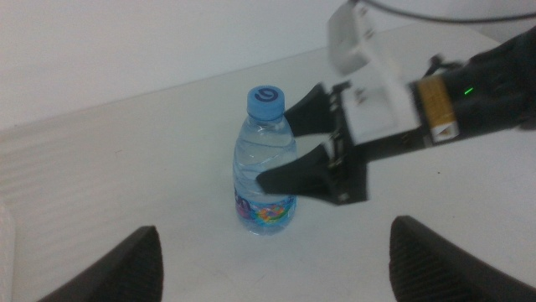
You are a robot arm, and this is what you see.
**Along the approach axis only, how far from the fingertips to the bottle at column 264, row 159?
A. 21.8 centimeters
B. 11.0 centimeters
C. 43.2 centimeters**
A

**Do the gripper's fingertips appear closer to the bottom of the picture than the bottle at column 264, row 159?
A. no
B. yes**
B

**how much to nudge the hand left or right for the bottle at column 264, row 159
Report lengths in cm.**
Left 0.7 centimeters.

